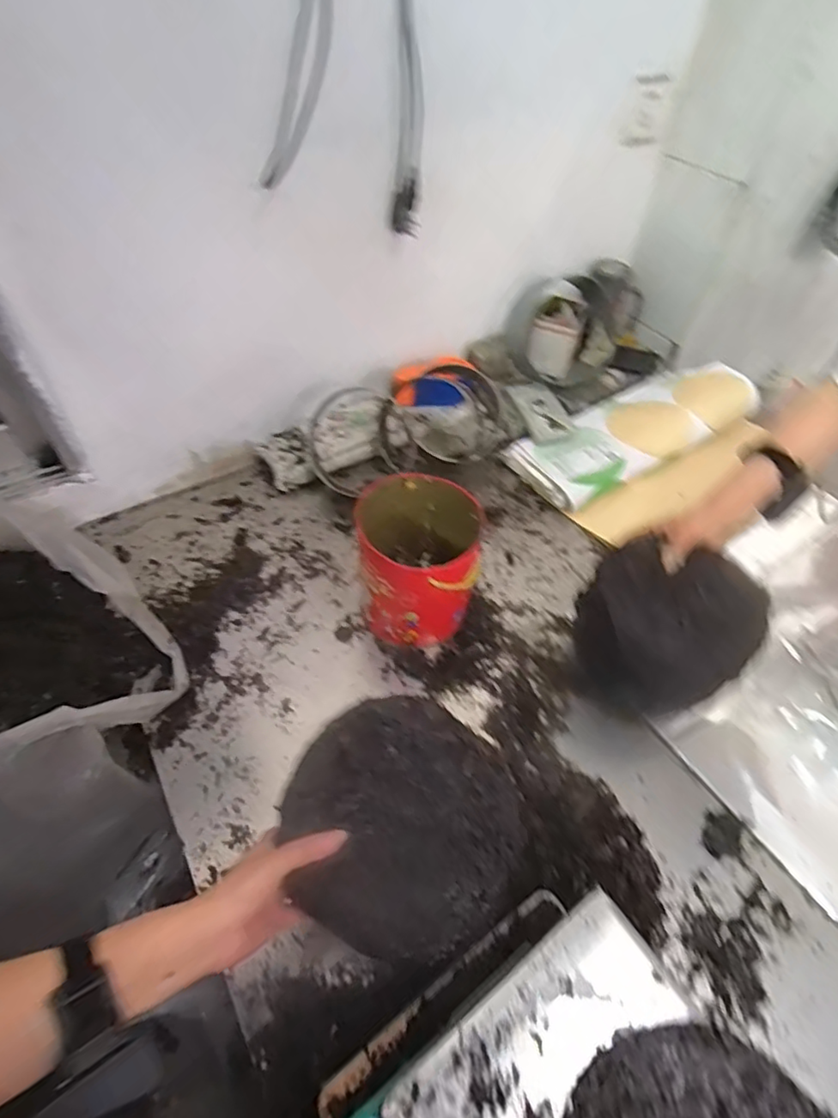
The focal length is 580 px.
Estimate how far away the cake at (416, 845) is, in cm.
50.4
